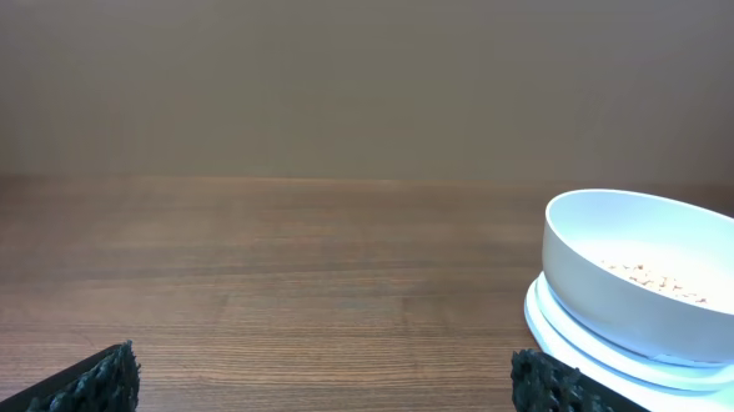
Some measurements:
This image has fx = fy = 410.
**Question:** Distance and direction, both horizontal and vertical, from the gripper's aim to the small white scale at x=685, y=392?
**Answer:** Right by 23 cm, then down by 15 cm

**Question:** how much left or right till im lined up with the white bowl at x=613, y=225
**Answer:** Right by 25 cm

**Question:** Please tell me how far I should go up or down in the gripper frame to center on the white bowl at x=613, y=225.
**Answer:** Down by 9 cm

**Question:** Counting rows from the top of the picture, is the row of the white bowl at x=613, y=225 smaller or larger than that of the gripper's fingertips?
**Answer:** Smaller

